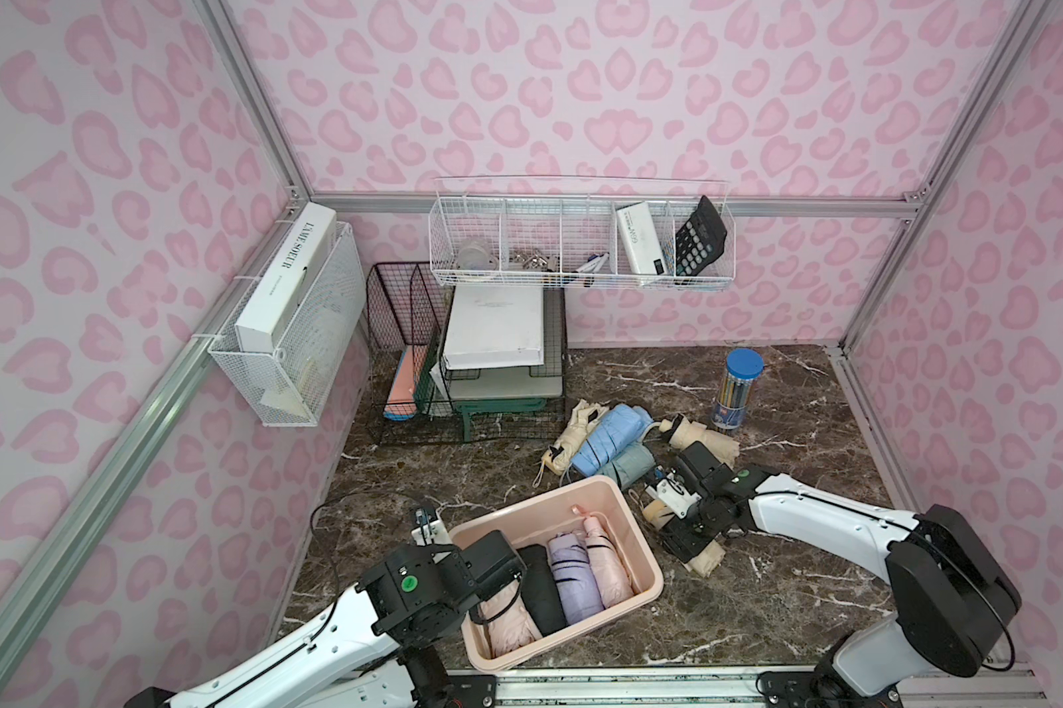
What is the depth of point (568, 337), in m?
1.221
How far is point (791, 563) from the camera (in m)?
0.890
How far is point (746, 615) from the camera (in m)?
0.832
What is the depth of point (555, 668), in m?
0.784
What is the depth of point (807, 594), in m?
0.853
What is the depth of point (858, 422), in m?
1.102
